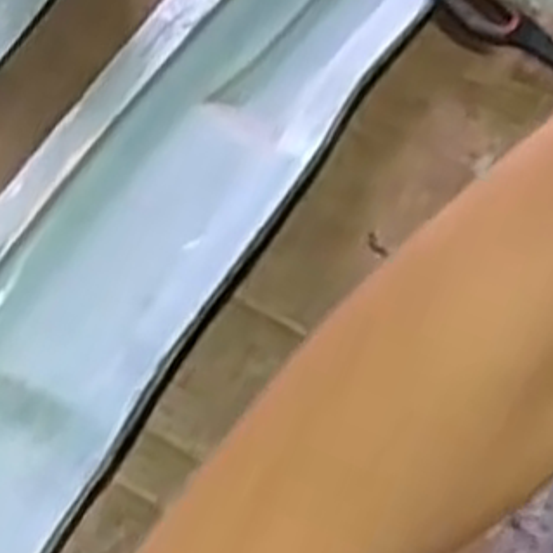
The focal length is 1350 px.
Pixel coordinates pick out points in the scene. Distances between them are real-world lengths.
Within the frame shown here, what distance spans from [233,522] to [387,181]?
40.8 centimetres

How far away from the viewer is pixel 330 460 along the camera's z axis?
14.21 inches

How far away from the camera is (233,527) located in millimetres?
367

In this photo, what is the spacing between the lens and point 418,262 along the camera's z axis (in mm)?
345

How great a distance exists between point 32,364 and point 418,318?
36.4 centimetres

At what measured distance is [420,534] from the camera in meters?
0.359

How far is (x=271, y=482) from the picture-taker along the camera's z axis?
0.365m

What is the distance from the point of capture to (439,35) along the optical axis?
0.778m

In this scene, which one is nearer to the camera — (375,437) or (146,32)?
(375,437)

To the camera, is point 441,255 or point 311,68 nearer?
point 441,255

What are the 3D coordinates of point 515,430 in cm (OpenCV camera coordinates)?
(6.0, 3.9, 34.7)

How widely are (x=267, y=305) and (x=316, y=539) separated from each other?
1.166 ft

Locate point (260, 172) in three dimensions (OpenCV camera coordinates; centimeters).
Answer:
(-0.8, -5.6, 72.5)

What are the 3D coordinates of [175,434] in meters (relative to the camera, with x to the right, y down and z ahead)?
(-0.051, 0.079, 0.682)

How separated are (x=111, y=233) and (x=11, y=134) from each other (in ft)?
0.366

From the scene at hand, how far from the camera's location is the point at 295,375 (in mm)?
363

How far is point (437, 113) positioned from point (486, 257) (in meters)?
0.441

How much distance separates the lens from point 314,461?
36.2 cm

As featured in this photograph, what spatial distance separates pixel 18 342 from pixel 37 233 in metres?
0.058

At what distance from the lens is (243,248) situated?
0.683 m
